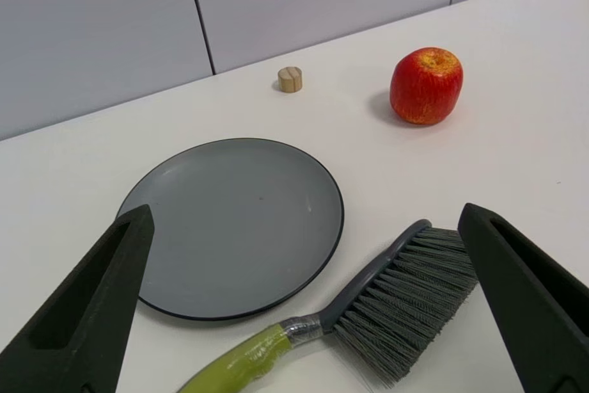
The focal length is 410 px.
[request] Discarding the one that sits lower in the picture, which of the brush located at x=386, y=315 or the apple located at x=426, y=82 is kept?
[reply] the apple
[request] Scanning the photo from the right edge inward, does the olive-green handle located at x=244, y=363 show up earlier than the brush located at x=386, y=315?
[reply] no
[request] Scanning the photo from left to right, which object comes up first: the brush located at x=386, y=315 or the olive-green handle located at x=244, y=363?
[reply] the olive-green handle
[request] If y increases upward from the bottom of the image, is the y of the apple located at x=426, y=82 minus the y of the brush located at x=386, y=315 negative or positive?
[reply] positive
